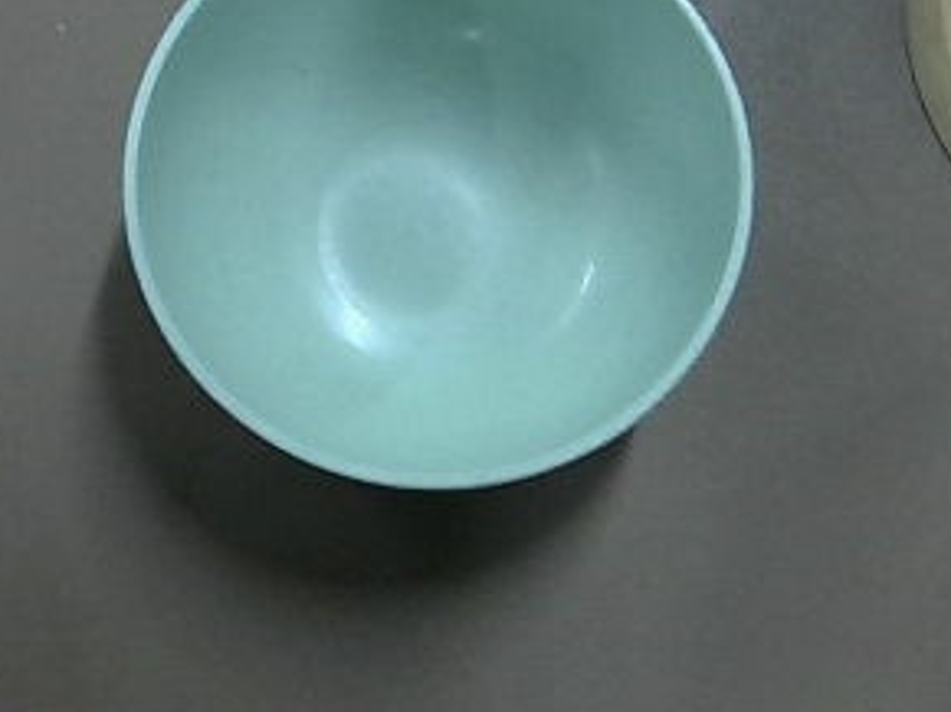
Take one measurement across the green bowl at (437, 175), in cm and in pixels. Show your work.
Actual span ≈ 13.3 cm
Edge pixels: (126, 185), (749, 185)
Span in pixels = 749 - 126 = 623 px
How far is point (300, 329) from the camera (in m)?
0.36
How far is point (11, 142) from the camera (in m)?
0.39
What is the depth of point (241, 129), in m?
0.36
